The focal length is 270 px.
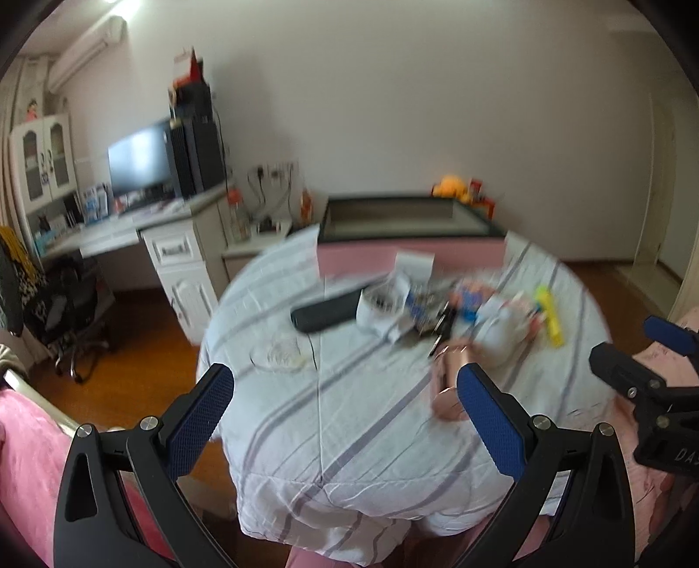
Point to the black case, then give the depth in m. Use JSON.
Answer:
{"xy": [326, 311], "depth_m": 0.292}

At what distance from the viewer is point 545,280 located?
1.059ft

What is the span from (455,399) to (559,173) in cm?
200.7

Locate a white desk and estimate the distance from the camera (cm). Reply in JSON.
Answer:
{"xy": [131, 227], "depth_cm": 90.1}

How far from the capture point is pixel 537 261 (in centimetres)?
37.4

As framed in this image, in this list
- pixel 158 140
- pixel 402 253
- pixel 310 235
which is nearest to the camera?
pixel 402 253

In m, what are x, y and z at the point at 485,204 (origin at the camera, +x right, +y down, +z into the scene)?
(0.758, -0.439, 1.238)

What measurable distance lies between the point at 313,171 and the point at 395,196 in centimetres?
95.5

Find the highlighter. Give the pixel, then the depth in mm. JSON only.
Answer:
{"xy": [549, 322], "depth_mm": 229}

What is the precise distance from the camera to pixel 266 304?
0.324m

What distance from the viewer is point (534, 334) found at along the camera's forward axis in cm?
23.1

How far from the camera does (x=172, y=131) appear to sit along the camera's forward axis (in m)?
0.874

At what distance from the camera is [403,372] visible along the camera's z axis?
0.223 metres

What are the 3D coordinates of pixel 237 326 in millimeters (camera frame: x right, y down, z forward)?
(-120, 45, 291)

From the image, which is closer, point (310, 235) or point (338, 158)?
point (310, 235)

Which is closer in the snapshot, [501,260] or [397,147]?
[501,260]

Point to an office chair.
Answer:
[66, 315]

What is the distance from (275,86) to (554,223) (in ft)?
6.639

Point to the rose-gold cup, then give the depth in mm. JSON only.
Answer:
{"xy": [448, 385], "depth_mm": 175}

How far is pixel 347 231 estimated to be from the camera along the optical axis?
516 millimetres

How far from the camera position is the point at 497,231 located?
34.2 cm

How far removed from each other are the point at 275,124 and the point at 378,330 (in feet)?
4.440
